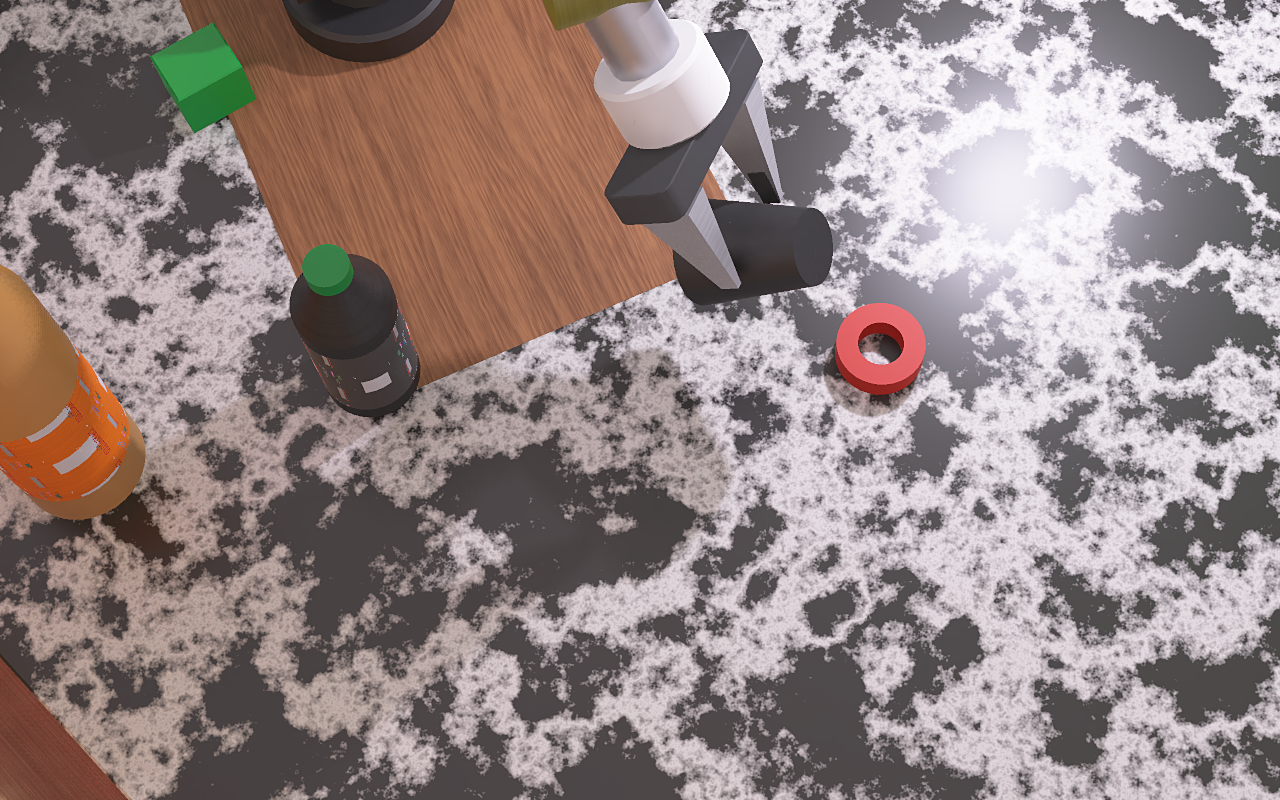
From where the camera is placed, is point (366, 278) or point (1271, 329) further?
point (1271, 329)

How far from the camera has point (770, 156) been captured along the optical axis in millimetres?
1275

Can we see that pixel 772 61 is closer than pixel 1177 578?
No

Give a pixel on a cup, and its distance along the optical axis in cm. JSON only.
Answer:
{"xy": [763, 251], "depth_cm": 125.0}

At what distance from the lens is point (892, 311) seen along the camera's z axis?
53.88 inches

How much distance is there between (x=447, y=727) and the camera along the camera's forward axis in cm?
129.2

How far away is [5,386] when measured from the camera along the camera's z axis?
1149mm

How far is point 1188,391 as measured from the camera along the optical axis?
1358 millimetres

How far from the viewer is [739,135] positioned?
126.1 cm

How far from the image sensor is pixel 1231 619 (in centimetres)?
129.8

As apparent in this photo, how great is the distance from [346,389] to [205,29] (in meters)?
0.31

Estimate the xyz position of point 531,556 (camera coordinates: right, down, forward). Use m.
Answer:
(-0.074, 0.107, 1.333)

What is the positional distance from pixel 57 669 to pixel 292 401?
242mm

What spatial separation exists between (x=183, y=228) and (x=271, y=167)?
0.259ft

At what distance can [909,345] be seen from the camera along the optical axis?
1358mm

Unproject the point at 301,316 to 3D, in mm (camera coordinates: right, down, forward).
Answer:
(-218, -54, 1259)

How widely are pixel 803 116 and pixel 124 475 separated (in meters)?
0.55

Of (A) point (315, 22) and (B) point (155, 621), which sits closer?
(B) point (155, 621)
